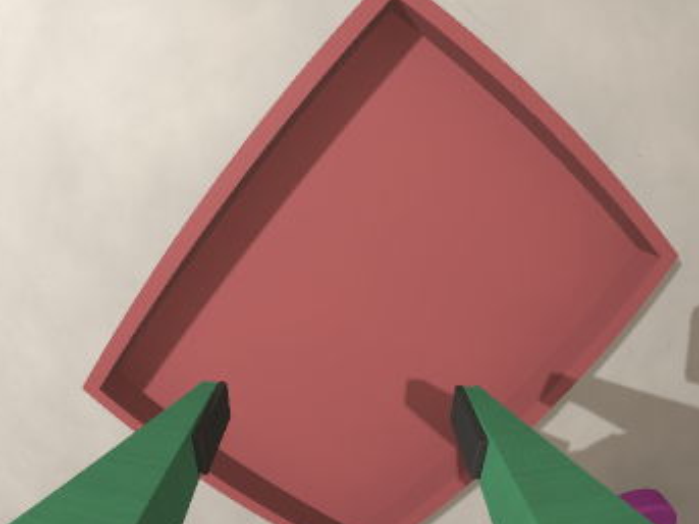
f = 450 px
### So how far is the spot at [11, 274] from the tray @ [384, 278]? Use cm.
19.7

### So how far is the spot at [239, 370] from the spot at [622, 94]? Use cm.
21.9

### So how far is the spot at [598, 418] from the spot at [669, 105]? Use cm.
16.7

